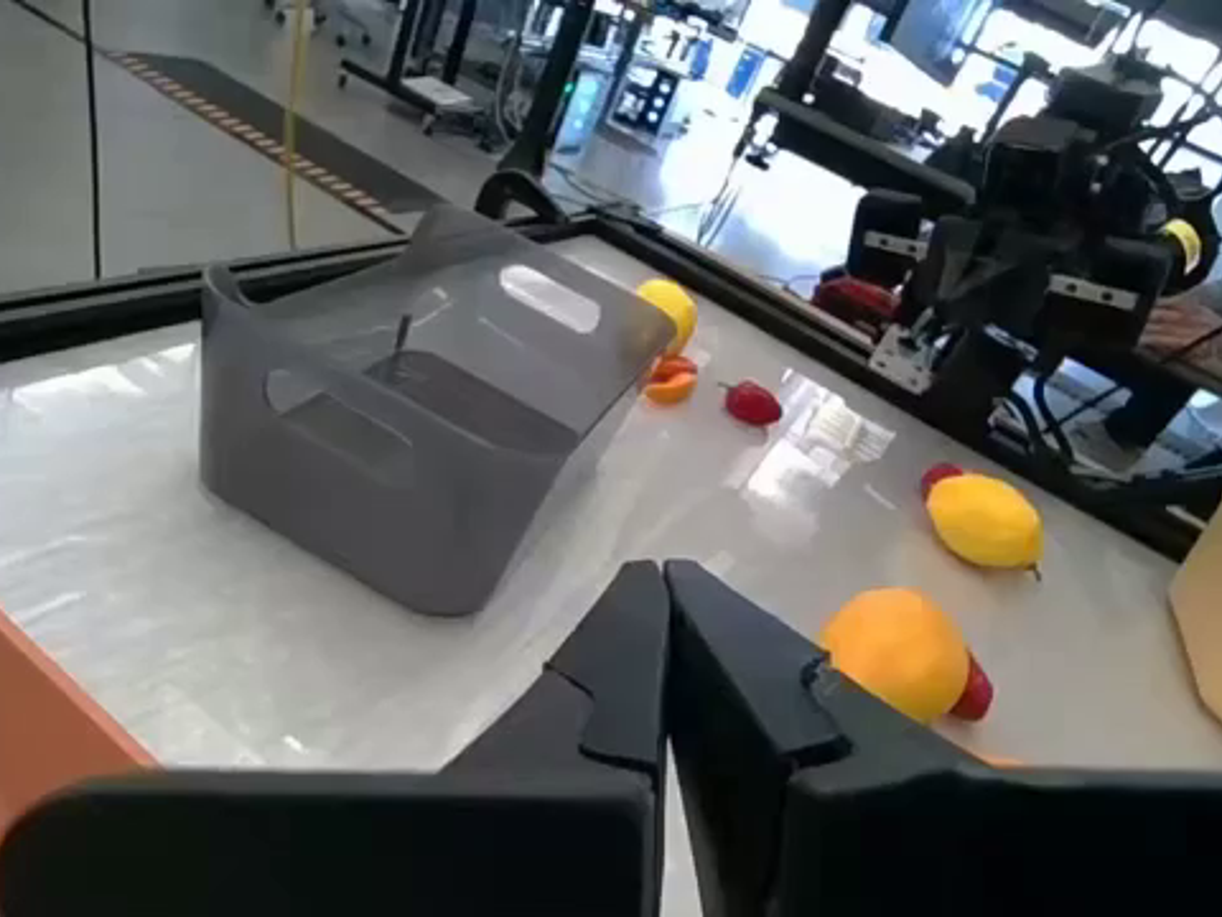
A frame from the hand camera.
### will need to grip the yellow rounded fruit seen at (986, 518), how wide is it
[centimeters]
6.0

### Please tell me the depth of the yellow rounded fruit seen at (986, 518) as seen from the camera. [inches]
19.3

